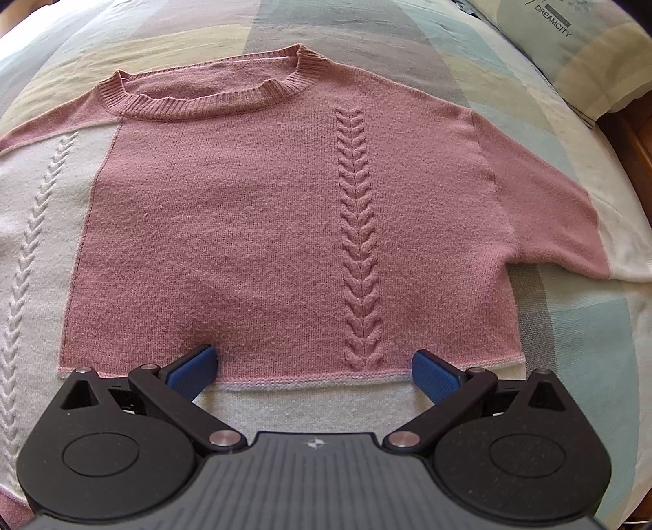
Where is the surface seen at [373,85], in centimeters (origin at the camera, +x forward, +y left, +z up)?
(22.7, -5.1, 17.3)

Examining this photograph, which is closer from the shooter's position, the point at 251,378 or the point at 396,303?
the point at 251,378

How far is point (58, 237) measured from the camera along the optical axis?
5.89 inches

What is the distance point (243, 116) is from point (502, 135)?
0.242 metres

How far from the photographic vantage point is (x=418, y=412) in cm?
14.3

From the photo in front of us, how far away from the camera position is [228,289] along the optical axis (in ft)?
0.502

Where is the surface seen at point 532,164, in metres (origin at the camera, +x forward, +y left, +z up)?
(0.235, -0.219, 0.118)

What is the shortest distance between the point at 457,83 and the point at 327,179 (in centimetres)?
24.6

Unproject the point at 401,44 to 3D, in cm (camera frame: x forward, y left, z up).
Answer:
(28.9, -10.9, 30.0)

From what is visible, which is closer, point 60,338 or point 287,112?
point 60,338

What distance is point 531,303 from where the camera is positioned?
181 millimetres

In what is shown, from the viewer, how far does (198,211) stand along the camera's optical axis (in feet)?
0.549

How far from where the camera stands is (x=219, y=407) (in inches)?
5.22

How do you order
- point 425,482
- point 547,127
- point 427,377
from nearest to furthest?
1. point 425,482
2. point 427,377
3. point 547,127

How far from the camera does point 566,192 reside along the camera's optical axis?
232 mm

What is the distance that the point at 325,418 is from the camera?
0.450 feet

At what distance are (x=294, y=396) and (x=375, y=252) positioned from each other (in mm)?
90

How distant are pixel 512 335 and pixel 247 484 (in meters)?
0.175

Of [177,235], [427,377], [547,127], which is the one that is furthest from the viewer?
[547,127]

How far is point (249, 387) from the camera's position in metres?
0.138

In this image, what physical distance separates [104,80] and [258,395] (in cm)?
31.6

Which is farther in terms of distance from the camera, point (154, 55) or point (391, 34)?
point (391, 34)

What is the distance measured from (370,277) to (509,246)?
0.341 feet
